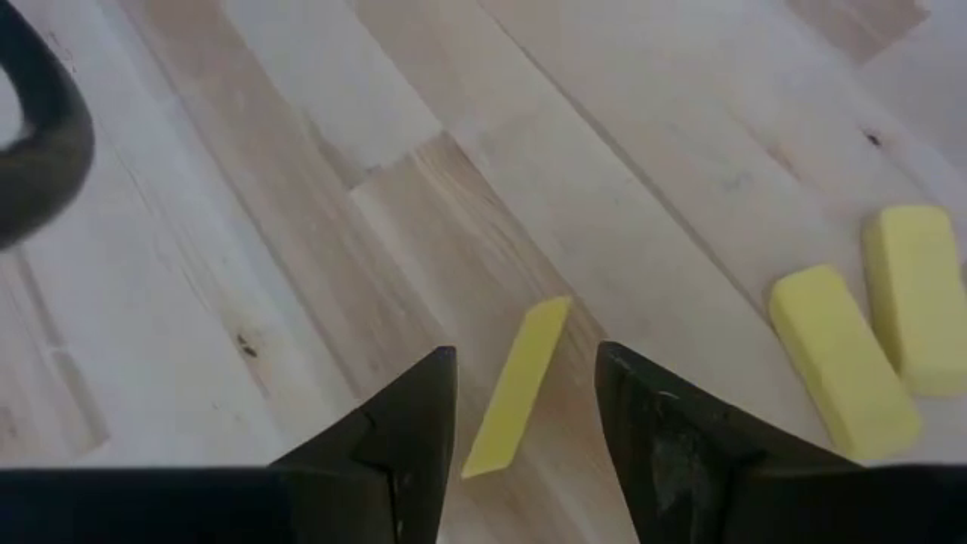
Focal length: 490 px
If a sheet slid horizontally across the camera's lens and covered the yellow eraser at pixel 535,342 before the pale yellow rectangular eraser-like block at pixel 865,402, which side did it come in from, right or left?
Answer: left
Would pushing the yellow eraser to the right, as seen from the camera, move it toward the pale yellow rectangular eraser-like block at pixel 865,402?
Answer: yes
